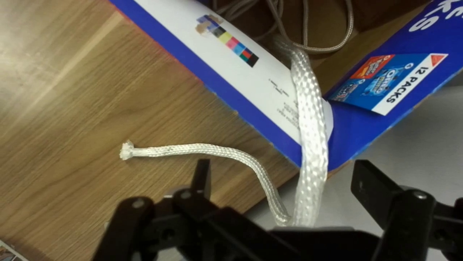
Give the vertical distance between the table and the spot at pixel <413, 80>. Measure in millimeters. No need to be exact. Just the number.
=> 218
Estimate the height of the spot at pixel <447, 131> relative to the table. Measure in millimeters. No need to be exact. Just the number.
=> 71
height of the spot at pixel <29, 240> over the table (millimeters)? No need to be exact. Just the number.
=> 0
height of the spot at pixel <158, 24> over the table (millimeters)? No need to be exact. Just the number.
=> 227
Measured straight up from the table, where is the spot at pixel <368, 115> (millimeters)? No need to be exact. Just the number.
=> 214
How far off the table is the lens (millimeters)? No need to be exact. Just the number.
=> 364
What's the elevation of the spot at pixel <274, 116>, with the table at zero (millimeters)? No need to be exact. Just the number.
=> 223
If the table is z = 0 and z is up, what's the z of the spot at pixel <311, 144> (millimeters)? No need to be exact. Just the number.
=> 230
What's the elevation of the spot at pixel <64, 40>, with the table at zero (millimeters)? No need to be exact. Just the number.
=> 0
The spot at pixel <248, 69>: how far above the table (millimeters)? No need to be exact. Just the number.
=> 211
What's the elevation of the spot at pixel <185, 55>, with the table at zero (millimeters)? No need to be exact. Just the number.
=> 230
